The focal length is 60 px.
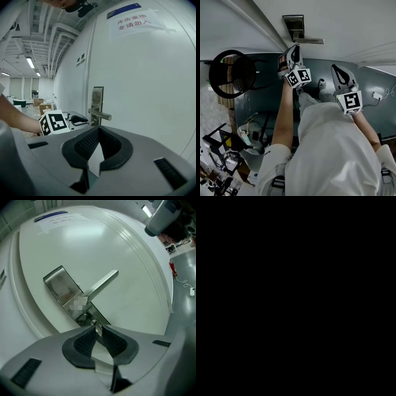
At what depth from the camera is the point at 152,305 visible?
11.79 inches

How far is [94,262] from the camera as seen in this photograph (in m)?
0.19

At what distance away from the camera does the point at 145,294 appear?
0.28 meters

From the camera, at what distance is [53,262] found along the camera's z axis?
0.463ft

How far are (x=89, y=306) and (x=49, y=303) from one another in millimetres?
113

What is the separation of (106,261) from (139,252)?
0.42 m

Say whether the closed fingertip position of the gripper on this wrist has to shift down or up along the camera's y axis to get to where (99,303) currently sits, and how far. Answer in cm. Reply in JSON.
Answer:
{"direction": "up", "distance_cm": 3.5}

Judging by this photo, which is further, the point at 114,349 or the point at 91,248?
the point at 91,248

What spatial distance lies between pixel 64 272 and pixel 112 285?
16.3 centimetres

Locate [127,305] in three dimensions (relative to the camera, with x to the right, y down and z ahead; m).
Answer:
(0.123, 0.033, 0.221)

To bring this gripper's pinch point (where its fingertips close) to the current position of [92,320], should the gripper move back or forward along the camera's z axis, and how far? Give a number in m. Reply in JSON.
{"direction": "forward", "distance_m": 0.046}

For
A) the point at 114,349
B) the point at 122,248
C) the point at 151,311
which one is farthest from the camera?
the point at 151,311

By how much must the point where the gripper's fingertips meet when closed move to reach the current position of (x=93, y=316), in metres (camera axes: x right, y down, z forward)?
(-0.022, 0.002, 0.049)

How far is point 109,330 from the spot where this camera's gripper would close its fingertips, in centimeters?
2.8

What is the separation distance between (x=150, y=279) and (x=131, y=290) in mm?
272

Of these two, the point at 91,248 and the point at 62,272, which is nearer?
the point at 62,272

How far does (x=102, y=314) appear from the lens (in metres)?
0.18

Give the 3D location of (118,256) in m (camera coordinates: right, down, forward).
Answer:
(0.099, -0.201, 0.234)

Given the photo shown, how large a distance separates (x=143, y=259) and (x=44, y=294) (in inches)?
25.49

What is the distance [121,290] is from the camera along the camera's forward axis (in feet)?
0.70

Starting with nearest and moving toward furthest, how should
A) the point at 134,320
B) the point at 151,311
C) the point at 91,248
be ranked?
the point at 91,248 < the point at 134,320 < the point at 151,311

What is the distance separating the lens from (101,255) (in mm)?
200

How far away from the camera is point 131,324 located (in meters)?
0.22

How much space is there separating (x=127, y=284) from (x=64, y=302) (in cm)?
24.3

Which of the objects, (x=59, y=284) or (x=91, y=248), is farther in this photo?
(x=91, y=248)

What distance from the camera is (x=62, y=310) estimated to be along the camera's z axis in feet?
0.45

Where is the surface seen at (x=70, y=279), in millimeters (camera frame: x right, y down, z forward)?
(-78, -52, 150)
